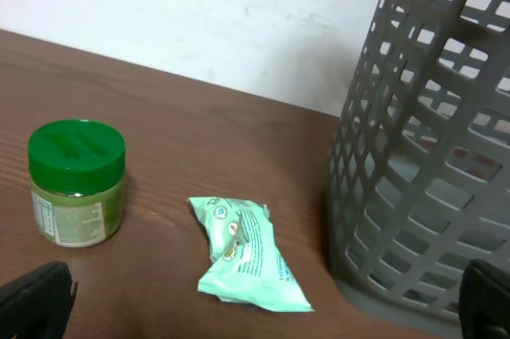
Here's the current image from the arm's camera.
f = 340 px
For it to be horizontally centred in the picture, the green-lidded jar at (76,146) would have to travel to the right.
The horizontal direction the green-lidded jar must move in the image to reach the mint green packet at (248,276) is right.
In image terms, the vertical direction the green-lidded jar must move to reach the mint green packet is down.
